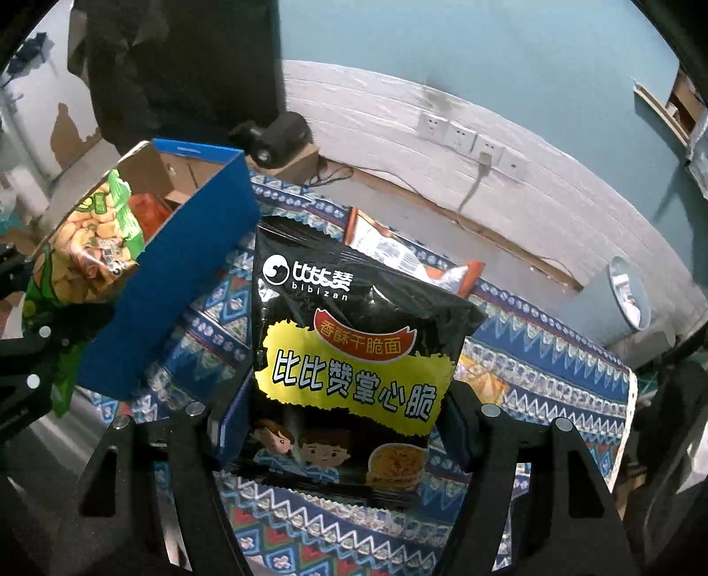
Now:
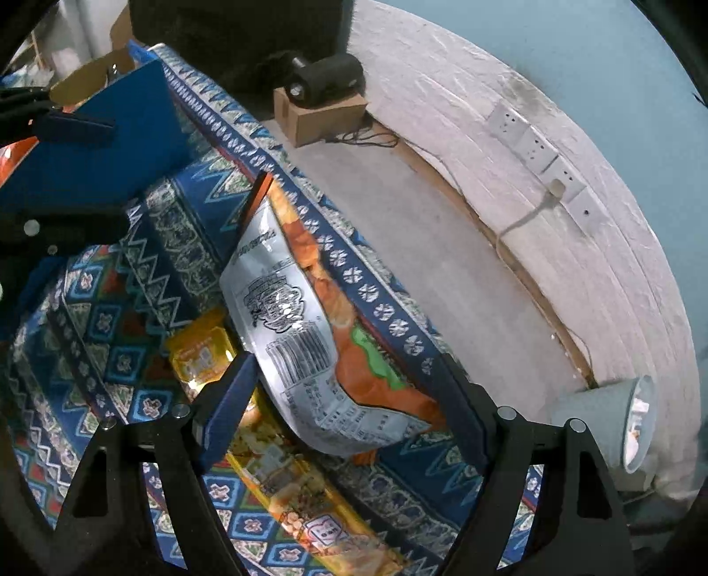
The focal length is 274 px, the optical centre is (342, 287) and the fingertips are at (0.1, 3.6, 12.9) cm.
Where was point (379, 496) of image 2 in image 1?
[481, 358]
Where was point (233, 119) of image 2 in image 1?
[278, 187]
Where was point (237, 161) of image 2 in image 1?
[308, 210]
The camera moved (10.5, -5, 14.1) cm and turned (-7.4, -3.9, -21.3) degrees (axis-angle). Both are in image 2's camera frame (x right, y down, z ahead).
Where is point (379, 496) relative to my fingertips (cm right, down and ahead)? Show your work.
Match in image 1: (481, 358)
Lens distortion: too large to triangulate
Estimated depth ≈ 14.1 cm
Right of the camera ≈ 2.4 cm
Down from the camera ≈ 13.9 cm
Offset = (right, down, depth) − fingertips = (2.4, 13.9, 14.1) − (0.1, 3.6, 12.9) = (2.3, 10.3, 1.2) cm
Between the fingers? no
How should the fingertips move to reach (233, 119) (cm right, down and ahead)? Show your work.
Match in image 1: (278, 187)
Lens distortion: too large to triangulate
Estimated depth ≈ 21.6 cm
Right of the camera ≈ -10.7 cm
Down from the camera ≈ -16.4 cm
Offset = (right, down, depth) − fingertips = (-10.7, -16.4, 21.6) − (0.1, 3.6, 12.9) = (-10.8, -20.0, 8.7) cm
Between the fingers? no
